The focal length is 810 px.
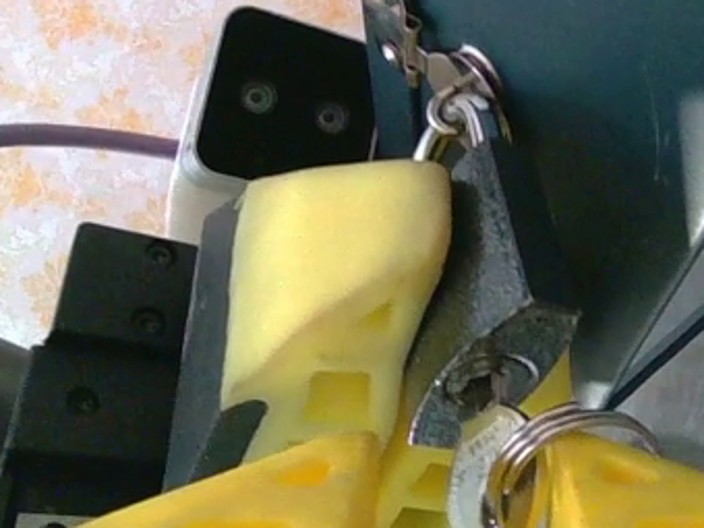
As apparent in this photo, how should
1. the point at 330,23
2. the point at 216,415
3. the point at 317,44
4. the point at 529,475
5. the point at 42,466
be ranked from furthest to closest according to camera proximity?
the point at 330,23 > the point at 317,44 > the point at 42,466 > the point at 216,415 > the point at 529,475

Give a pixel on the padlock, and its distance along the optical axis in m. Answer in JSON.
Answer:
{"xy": [516, 257], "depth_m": 0.093}

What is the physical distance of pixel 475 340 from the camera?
97mm

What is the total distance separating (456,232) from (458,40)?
37 mm

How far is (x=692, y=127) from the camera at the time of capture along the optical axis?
85mm

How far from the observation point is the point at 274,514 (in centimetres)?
7.6

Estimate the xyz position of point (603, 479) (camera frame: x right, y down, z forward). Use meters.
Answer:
(0.024, 0.021, 0.079)

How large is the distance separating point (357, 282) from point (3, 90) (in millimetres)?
647

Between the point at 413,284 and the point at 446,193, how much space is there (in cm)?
1.3

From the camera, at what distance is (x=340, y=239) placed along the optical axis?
108 millimetres

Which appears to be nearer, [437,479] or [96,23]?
[437,479]

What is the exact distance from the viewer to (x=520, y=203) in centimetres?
9.8

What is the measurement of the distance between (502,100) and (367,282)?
39mm

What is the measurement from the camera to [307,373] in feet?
0.358

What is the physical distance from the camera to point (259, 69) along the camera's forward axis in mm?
192

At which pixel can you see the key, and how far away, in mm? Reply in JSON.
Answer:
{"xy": [468, 502], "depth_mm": 93}

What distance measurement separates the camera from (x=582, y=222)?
12.1 centimetres

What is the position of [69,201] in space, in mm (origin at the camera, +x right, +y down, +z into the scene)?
(-224, -52, 683)

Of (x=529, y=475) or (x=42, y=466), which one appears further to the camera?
(x=42, y=466)
